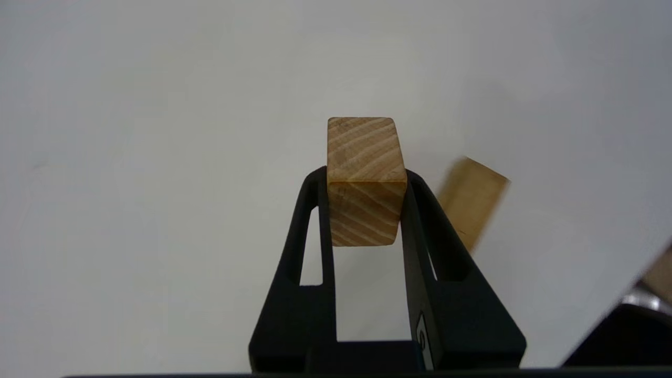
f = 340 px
### Along the optical axis, what's the offset from the wood block at pixel column 366, row 178 to the point at column 619, row 115, in cm? Round it. Format: JSON
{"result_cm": 17}

### Along the optical axis, what's the offset from the point at column 416, row 181 to the point at column 640, row 244, in cm? Round it. Format: JSON
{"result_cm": 16}

### Along the optical axis, what's the offset from the point at column 355, row 227 to the point at column 555, row 311, in cm? Round it. Format: JSON
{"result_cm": 15}

### Please tell me the depth of the point at column 96, row 233 as seen from the camera. I need it in cm. Round it. Format: JSON
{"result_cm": 27}

### What's the depth to the point at column 138, row 36, in cm? Round it. Format: JSON
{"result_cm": 28}

